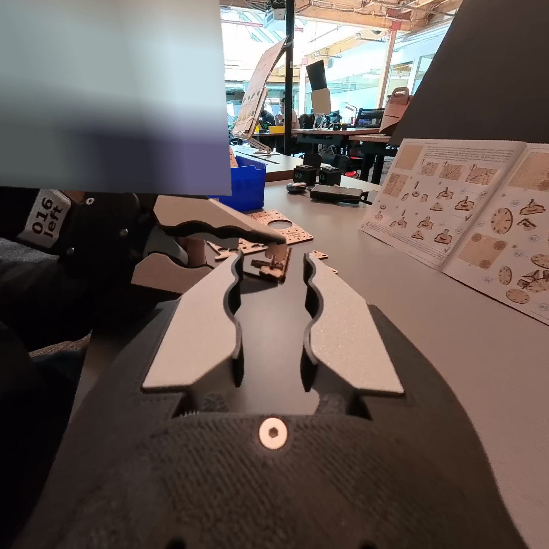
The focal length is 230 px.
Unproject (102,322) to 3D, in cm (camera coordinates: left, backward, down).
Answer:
(19.9, -26.6, 5.5)

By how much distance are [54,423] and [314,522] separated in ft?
0.809

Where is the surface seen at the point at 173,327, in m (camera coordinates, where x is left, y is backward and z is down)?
(0.035, -0.080, 0.019)

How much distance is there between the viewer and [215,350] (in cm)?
7.2

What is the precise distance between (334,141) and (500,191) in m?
2.559

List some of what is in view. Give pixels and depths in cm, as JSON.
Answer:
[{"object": "small wooden assembly", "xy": [272, 268], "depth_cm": 15.3}]

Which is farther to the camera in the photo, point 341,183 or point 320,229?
point 341,183

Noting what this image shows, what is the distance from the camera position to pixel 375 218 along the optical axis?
0.439 metres

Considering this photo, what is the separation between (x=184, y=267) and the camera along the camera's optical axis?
0.521 ft

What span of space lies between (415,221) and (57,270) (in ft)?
1.581

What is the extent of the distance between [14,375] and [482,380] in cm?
38.6

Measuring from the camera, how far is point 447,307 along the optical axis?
10.62 inches

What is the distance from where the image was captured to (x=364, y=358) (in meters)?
0.071

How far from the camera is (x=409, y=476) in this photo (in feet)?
0.144

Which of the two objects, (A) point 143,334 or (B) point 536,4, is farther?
(B) point 536,4

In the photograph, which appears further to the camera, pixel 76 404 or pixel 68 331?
pixel 68 331

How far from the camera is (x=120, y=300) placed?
6.34 inches

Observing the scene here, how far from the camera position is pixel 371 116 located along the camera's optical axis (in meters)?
2.904
